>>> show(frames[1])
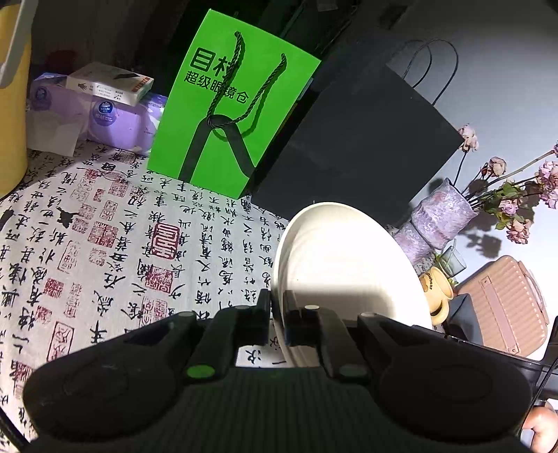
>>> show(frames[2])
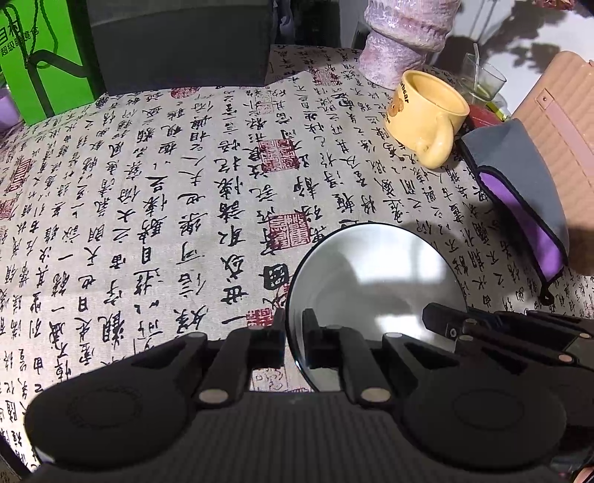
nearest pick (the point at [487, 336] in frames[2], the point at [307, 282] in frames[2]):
point at [487, 336] in frames[2]
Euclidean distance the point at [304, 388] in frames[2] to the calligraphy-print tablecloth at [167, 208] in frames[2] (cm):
20
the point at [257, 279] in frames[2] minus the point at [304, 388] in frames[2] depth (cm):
4
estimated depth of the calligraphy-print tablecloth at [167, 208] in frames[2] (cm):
25
